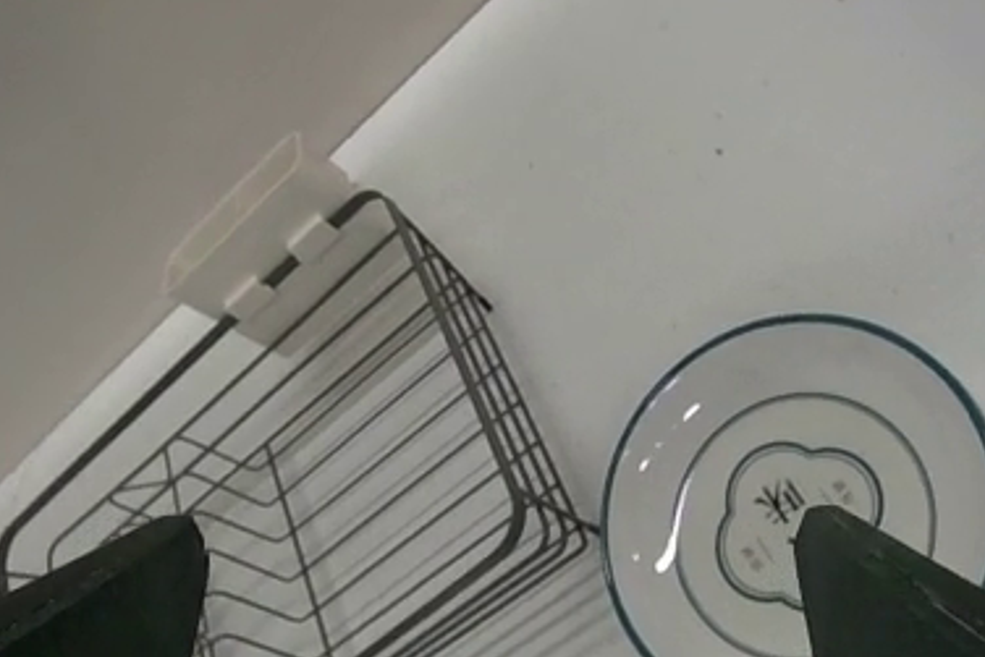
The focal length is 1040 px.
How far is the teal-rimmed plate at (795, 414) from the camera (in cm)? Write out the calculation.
Actual span ≈ 20.7 cm
Edges: (632, 638), (955, 379)
Span in the image = √((955 - 632)² + (638 - 379)²) = 414 px
Depth = focal length × actual span / span in the image = 1040 × 20.7 / 414 = 52.0 cm
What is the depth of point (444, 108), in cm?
75.4
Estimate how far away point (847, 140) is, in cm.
56.6
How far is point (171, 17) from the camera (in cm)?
67.9
